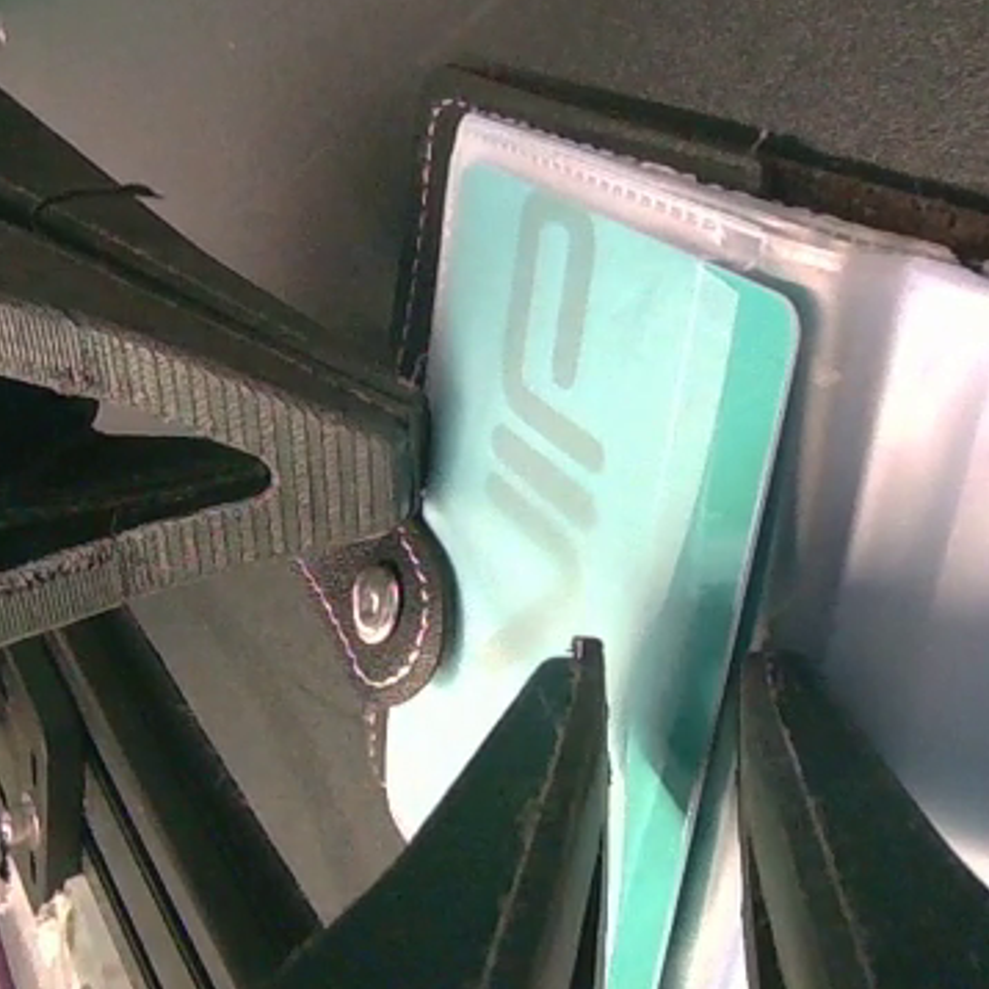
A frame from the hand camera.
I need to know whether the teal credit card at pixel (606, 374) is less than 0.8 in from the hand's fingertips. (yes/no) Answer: No
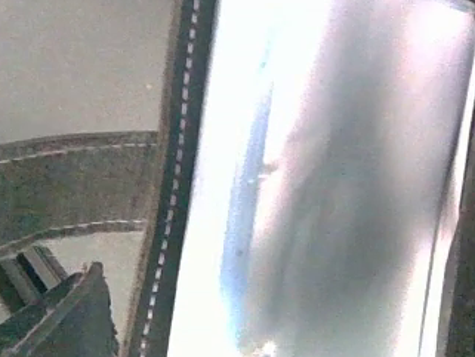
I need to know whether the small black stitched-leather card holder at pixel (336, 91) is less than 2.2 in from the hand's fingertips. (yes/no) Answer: Yes
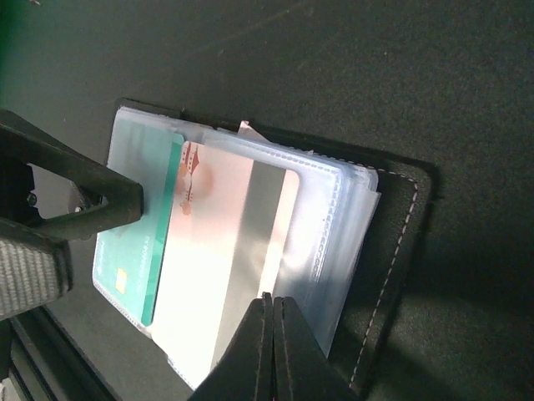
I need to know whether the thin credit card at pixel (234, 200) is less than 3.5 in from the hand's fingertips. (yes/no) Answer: Yes
